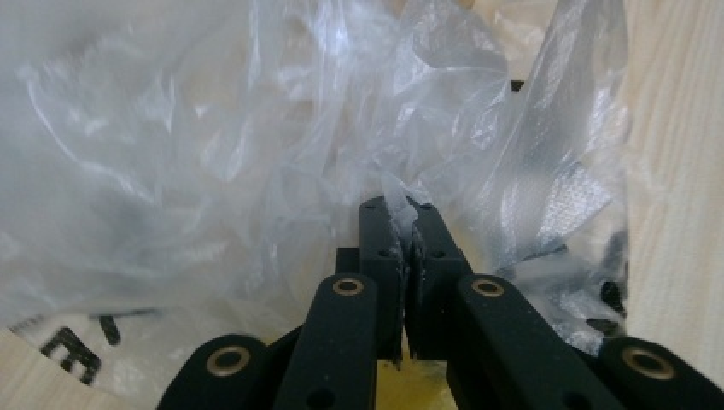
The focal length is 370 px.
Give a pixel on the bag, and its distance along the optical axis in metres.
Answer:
(255, 137), 0.136 metres

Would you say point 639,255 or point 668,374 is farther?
point 639,255

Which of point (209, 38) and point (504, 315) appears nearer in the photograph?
point (504, 315)

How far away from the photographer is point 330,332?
0.198ft

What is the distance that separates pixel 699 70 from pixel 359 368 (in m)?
0.188

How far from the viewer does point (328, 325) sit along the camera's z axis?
6.2 centimetres

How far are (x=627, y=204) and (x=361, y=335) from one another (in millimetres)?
101

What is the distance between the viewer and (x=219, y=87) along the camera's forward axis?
0.143 meters

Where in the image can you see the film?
(402,209)

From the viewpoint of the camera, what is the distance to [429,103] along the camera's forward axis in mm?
128

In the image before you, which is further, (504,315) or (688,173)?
(688,173)

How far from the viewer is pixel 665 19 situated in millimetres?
161

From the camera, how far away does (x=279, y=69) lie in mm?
144

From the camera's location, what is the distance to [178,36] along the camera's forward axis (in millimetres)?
147

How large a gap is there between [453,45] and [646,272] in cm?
10.2

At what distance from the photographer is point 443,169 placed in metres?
0.115

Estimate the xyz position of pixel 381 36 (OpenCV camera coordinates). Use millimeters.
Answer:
(8, -65, 143)

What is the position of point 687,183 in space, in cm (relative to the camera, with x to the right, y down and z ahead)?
(11.8, -0.8, 13.3)
